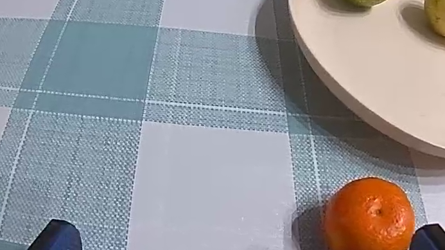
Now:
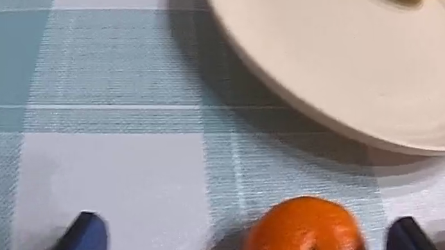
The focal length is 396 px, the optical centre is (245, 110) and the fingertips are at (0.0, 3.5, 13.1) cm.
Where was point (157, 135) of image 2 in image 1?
[252, 132]
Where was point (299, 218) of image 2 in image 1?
[367, 189]
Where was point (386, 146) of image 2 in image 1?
[429, 149]
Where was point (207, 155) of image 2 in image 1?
[292, 150]
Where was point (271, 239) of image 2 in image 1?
[346, 203]
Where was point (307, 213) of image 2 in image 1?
[372, 185]
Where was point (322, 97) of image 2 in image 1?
[378, 112]
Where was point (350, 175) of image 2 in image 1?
[397, 174]
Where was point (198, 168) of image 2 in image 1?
[284, 159]
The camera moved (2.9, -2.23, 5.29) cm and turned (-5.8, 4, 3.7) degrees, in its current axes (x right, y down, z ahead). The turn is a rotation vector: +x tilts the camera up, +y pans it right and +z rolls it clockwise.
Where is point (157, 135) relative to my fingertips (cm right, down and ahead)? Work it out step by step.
Match in image 1: (252, 132)
Lens distortion: small
Corrected for the turn = (252, 132) rotated by (5.8, -4, -3.7) degrees = (224, 92)
Parallax in x = 224 - 157 = 67 px
Pixels from centre = 224 - 245 = -21 px
Depth = (focal length * move right - pixels from centre * move ahead) / parallax = (396 * 2.9 - (-21) * 5.29) / 67 = (1148.4 - (-111.09)) / 67 = 1259.49 / 67 = 18.8 cm
Right of the camera = (x - centre x) * depth / focal length = (157 - 245) * 18.8 / 396 = -4.2 cm
Down from the camera = (y - centre y) * depth / focal length = (135 - 110) * 18.8 / 396 = 1.2 cm
From the fingertips = (right, down, depth) - fingertips = (-4.2, 1.2, 18.8) - (0.0, 3.5, 13.1) = (-4.2, -2.3, 5.7) cm
Between the fingers? no
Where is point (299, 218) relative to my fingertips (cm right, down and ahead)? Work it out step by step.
Match in image 1: (367, 189)
Lens distortion: small
Corrected for the turn = (367, 189) rotated by (5.8, -4, -3.7) degrees = (339, 140)
Parallax in y = 140 - 218 = -78 px
Pixels from centre = 140 - 110 = 30 px
Depth = (focal length * move down - pixels from centre * move ahead) / parallax = (396 * (-2.23) - 30 * 5.29) / (-78) = (-883.08 - 158.7) / (-78) = -1041.78 / (-78) = 13.4 cm
Right of the camera ≈ 1.9 cm
Down from the camera ≈ 3.8 cm
From the fingertips = (right, down, depth) - fingertips = (1.9, 3.8, 13.4) - (0.0, 3.5, 13.1) = (1.9, 0.3, 0.3) cm
Between the fingers? yes
